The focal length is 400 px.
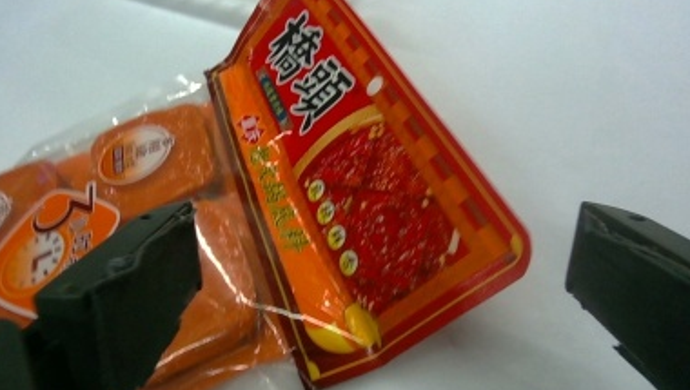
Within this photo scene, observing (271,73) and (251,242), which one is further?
(271,73)

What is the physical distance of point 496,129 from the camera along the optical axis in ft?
0.610

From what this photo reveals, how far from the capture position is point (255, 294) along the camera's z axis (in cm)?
14.4

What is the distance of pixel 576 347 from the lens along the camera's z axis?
135mm

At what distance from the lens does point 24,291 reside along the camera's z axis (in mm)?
152

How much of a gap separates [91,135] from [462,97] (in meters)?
0.214

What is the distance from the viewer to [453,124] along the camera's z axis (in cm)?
19.2

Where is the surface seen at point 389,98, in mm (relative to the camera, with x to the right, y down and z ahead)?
(16, -35, 142)

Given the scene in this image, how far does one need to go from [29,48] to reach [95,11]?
5.6 cm

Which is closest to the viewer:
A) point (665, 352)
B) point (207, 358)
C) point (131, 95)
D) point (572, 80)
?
point (665, 352)

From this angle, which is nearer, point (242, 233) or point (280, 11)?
point (242, 233)

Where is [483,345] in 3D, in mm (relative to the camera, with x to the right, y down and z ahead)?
(50, 54, 140)

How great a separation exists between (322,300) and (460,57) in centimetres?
15.3

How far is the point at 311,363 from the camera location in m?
0.133

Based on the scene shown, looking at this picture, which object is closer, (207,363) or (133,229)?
(133,229)

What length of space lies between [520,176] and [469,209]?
2.78 inches

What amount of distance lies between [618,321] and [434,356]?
7.6 centimetres

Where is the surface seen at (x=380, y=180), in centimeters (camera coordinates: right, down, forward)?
(1.2, -0.5, 13.8)

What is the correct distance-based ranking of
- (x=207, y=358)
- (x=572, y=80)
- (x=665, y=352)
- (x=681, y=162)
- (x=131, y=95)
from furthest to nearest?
1. (x=131, y=95)
2. (x=572, y=80)
3. (x=681, y=162)
4. (x=207, y=358)
5. (x=665, y=352)

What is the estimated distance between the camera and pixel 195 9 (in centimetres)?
28.8

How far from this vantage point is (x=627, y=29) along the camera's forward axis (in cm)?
20.3

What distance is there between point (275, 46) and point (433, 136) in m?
0.106

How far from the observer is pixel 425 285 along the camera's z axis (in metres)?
0.120
